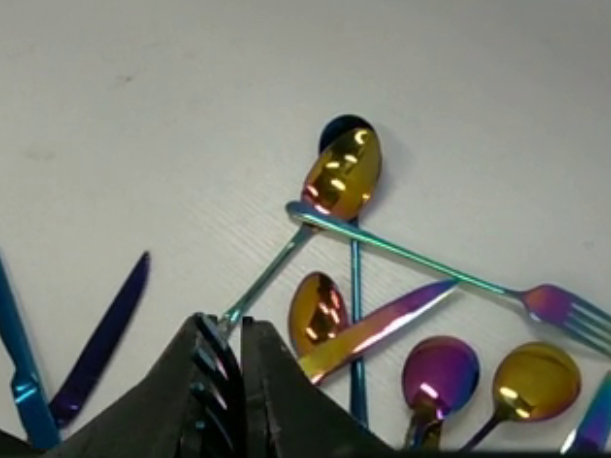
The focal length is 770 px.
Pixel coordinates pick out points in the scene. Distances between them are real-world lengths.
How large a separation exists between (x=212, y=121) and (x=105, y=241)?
11.1cm

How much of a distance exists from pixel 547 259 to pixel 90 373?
27.9 cm

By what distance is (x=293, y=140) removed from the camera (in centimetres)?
51.1

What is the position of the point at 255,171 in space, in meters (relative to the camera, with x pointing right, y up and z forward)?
(-0.034, 0.038, 0.506)

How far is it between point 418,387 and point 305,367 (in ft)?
0.21

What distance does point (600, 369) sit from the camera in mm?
421

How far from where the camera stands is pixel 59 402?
0.45 m

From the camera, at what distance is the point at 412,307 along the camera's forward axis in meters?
0.44

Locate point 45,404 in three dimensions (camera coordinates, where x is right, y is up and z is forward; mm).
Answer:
(-159, -107, 453)

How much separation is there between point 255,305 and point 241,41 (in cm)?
20.2

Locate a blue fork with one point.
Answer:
(231, 416)

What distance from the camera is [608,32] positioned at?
507mm

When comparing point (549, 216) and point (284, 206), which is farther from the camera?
point (284, 206)

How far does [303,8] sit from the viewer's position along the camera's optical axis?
1.824 ft

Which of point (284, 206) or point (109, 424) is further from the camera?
point (284, 206)

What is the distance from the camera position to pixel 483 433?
41.3cm

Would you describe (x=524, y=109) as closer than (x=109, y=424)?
No

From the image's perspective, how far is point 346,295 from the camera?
46.0 cm
